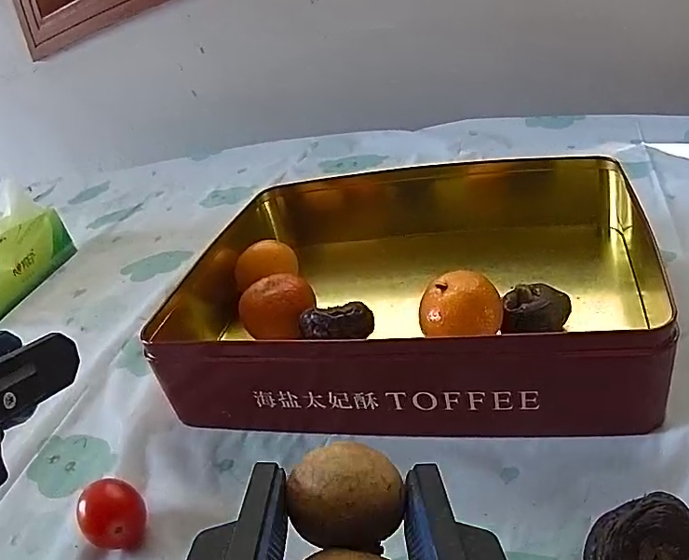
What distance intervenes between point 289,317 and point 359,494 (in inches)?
7.75

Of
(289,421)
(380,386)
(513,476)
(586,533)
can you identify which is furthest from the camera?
(289,421)

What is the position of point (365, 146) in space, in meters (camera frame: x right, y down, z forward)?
(0.021, -0.137, 0.578)

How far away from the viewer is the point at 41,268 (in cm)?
49.2

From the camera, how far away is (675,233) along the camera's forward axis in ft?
1.04

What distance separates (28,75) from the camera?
36.49 inches

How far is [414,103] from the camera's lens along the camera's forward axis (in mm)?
711

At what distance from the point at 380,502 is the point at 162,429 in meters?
0.20

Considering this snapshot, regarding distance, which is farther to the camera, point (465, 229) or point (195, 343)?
point (465, 229)

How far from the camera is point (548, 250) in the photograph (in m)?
0.33

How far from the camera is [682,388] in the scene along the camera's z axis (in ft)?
0.71

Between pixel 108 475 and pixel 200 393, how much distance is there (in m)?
0.06

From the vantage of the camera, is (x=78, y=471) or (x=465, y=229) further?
(x=465, y=229)

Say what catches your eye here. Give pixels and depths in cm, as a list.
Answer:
- round brown fruit (344, 495): 10.7 cm
- tin (422, 397): 22.1 cm
- dark ridged fruit (643, 553): 13.8 cm

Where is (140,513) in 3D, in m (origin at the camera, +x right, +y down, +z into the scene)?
(-0.085, 0.096, 0.213)

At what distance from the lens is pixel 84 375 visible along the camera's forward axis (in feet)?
1.10

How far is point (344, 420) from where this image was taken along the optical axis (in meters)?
0.24

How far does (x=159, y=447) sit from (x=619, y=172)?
29.0 cm
